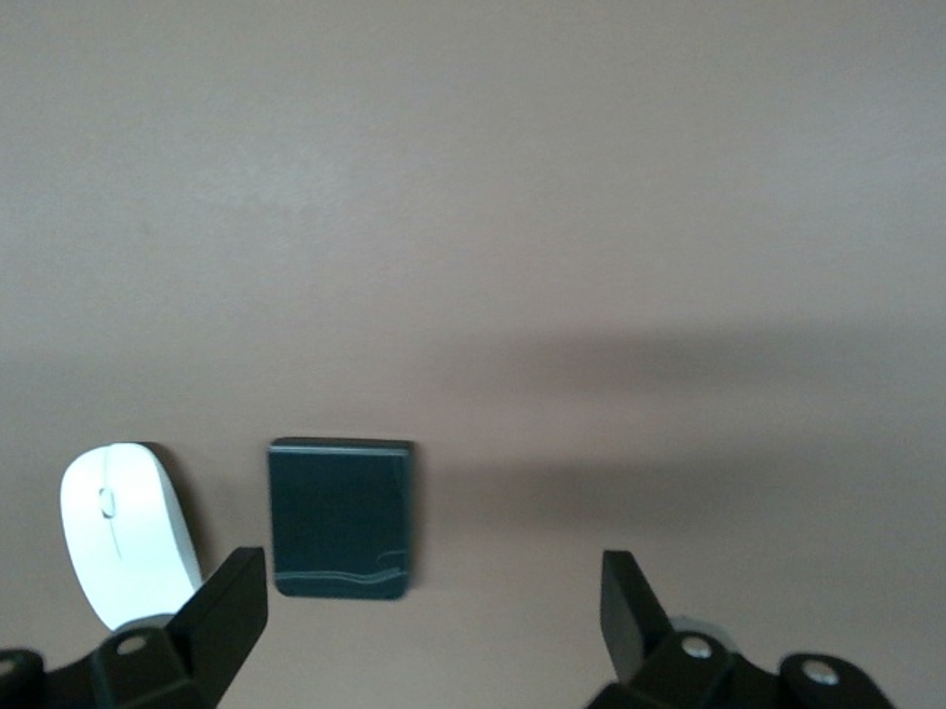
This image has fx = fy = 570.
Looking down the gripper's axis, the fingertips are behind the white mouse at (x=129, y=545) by 0.127m.
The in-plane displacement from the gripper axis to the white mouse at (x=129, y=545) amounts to 0.169m to the left and 0.054m down.
